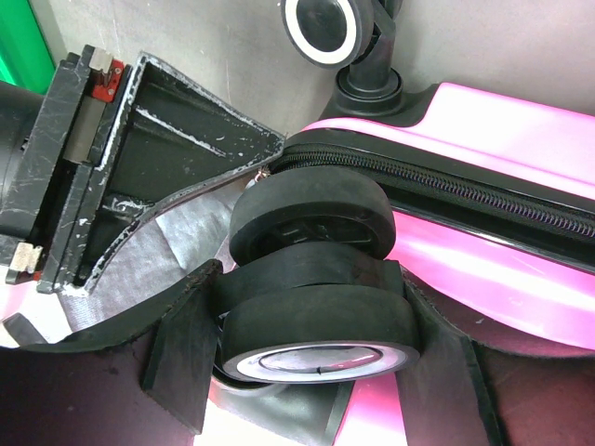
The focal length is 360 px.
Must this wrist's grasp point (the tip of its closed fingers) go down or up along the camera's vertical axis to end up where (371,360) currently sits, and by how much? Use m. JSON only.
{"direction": "down", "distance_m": 0.023}

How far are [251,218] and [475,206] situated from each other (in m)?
0.137

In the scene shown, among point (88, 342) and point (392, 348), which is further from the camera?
point (392, 348)

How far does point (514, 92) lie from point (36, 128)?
10.22 inches

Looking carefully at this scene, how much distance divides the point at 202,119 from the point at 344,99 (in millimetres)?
118

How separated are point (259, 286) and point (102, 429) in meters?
0.053

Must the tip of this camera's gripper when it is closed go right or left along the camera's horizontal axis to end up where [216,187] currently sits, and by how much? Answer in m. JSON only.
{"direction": "left", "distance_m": 0.040}

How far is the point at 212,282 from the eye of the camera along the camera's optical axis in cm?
12.7

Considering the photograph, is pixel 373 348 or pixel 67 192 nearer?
pixel 373 348

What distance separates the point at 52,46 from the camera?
0.427 meters

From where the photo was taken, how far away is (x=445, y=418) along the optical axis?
0.082 metres

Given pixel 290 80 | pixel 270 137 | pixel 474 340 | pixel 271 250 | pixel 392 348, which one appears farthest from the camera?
pixel 290 80

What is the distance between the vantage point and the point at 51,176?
133 mm

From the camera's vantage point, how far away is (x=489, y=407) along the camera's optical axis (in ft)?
0.203

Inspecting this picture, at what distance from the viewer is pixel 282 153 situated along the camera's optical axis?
215 mm

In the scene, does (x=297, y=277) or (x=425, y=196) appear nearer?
(x=297, y=277)

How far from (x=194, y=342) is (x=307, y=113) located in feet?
0.852

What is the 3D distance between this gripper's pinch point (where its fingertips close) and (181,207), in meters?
0.215

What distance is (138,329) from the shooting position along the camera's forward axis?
81 mm

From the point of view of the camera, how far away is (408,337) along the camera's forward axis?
96 mm

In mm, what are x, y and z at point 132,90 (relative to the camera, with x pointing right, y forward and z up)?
(-67, 149, 54)

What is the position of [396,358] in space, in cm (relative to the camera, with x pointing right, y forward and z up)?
(3.0, 10.6, -4.0)

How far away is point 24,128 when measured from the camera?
0.452 feet

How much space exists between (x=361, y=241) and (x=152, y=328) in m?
0.074

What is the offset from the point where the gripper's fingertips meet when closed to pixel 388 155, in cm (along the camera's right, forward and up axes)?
(5.1, 5.4, 5.6)

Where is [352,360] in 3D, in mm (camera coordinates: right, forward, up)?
(18, 114, -44)

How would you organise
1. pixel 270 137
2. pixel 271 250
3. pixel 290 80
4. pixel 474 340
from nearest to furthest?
pixel 474 340 < pixel 271 250 < pixel 270 137 < pixel 290 80
